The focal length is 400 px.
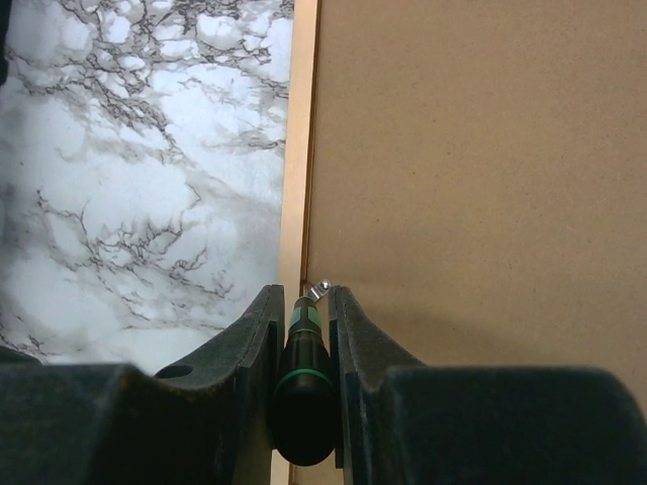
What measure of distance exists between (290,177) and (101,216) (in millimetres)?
166

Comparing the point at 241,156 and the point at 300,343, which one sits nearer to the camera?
the point at 300,343

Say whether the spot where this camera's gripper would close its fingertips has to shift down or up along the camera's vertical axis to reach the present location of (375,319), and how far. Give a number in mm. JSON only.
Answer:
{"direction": "down", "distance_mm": 22}

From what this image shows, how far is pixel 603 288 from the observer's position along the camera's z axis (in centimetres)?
18.7

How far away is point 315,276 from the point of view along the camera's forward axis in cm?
23.4

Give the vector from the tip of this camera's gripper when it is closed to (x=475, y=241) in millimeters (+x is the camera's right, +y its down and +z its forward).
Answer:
(84, -21, 57)

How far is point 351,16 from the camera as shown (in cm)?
23.2

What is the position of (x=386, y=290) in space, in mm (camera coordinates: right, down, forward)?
(33, 25, 220)

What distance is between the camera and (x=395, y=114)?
22.1cm

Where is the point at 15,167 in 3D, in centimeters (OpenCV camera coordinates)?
(-26.3, -6.6, 33.2)

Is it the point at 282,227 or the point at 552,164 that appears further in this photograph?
the point at 282,227

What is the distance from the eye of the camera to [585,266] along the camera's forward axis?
18.9 centimetres

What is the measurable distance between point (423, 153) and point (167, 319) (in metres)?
0.205

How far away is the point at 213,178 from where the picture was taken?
27.1 cm

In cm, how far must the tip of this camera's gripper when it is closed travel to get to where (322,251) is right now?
8.5

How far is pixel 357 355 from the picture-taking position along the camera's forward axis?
8.3cm

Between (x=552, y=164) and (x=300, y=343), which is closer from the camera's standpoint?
(x=300, y=343)

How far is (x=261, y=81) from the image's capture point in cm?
26.1

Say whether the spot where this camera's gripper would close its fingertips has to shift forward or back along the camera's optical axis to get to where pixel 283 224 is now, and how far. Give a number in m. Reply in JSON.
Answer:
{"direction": "forward", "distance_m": 0.085}

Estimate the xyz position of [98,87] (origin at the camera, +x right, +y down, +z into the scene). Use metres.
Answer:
(-0.178, -0.123, 0.306)

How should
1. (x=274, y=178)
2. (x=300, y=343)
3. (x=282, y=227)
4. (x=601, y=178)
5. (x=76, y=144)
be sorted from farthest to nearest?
(x=76, y=144) → (x=274, y=178) → (x=282, y=227) → (x=601, y=178) → (x=300, y=343)

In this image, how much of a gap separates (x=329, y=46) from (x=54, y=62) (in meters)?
0.243

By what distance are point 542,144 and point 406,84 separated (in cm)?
7.8

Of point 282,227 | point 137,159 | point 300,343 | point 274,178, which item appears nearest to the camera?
point 300,343

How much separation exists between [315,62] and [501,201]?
0.440ft

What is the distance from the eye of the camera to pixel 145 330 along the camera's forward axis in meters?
0.285

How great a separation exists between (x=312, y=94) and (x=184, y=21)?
128 mm
